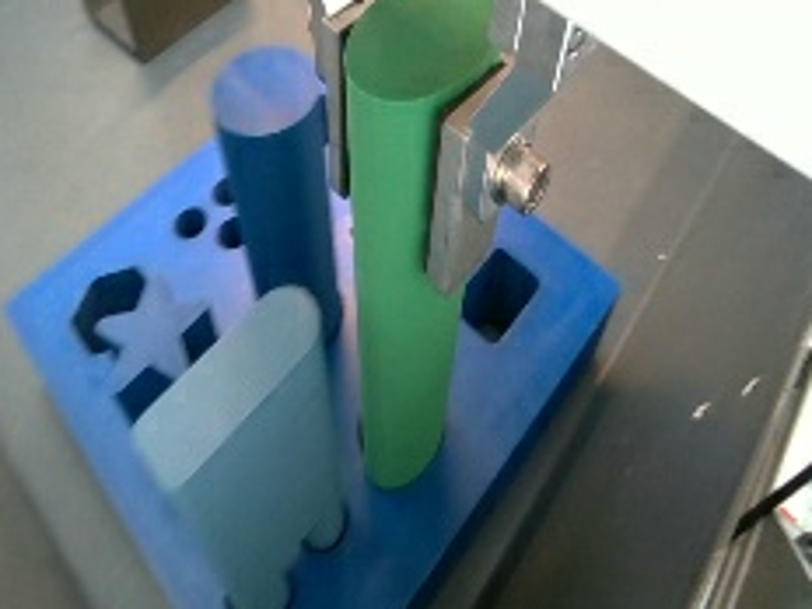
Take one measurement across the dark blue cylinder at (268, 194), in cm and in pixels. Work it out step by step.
Real span ~ 3.4 cm
Edges: (235, 197), (325, 190)
Span in pixels = sqrt((325 - 235)**2 + (197 - 190)**2) = 90 px
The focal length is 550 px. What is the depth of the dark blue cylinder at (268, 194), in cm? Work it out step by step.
Distance = focal length * real span / span in pixels = 550 * 3.4 / 90 = 20.8 cm
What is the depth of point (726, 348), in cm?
19.3
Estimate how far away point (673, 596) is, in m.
0.127
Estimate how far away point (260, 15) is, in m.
0.496
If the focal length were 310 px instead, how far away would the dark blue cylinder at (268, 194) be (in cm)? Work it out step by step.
Distance = focal length * real span / span in pixels = 310 * 3.4 / 90 = 11.7 cm
